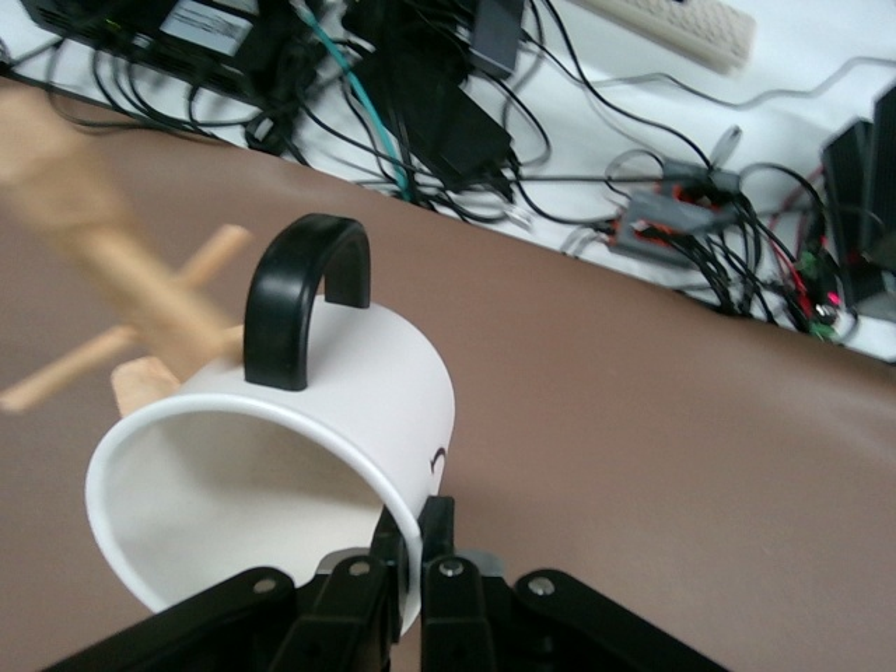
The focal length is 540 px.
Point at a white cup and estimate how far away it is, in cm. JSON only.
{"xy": [234, 475], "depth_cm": 19.3}
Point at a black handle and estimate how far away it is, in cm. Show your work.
Position in the image: (322, 245)
Opposite edges: (290, 389), (325, 215)
Size in pixels = √((325 - 290)² + (389 - 215)²) = 177 px
Physical size ≈ 4.8 cm
Depth = focal length · physical size / size in pixels = 540 · 4.8 / 177 = 14.6 cm
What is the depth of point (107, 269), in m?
0.17
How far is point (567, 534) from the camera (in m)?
0.47
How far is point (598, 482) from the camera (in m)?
0.49
